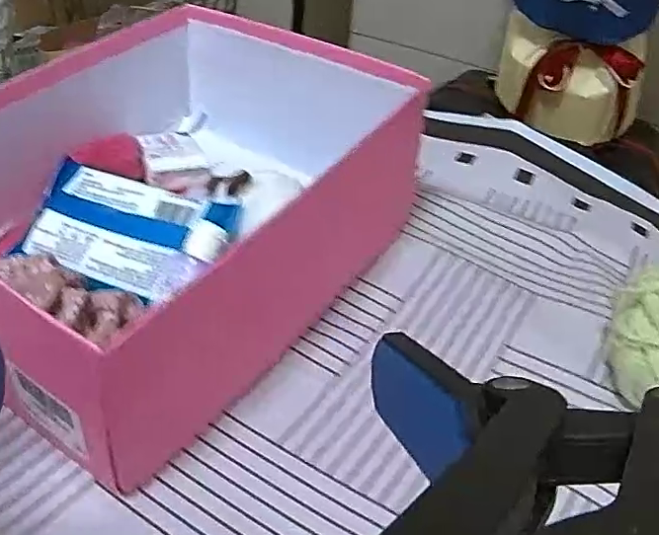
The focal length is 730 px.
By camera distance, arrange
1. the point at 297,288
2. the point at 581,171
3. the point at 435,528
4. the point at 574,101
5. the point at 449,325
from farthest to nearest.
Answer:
the point at 574,101, the point at 581,171, the point at 449,325, the point at 297,288, the point at 435,528

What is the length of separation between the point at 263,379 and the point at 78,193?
6.07 inches

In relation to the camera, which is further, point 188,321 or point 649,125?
point 649,125

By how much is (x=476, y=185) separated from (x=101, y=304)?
35.1 cm

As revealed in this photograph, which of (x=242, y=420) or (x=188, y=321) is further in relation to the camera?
(x=242, y=420)

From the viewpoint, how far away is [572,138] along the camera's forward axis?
93.0 centimetres

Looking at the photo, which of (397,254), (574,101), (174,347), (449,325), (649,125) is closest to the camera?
(174,347)

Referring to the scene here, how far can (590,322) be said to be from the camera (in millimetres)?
473

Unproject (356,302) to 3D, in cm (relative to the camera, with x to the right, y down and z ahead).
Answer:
(1.7, 2.3, 47.5)

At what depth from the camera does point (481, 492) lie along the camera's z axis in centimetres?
7.5

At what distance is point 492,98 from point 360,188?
672 millimetres

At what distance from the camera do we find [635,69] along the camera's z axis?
85.3cm

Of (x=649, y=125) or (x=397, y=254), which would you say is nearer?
(x=397, y=254)

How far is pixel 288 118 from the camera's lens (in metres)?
0.54

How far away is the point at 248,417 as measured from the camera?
0.40 m

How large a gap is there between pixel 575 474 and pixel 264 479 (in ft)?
0.97

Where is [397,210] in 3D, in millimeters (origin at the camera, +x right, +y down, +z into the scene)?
(46, -37, 492)

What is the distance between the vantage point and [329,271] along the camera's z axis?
1.384 ft

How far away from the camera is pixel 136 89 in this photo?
0.52m

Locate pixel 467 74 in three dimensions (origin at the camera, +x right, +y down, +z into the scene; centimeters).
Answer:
(21.7, -28.7, 108.9)

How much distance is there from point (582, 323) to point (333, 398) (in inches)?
7.06

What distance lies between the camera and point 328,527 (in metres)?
0.35
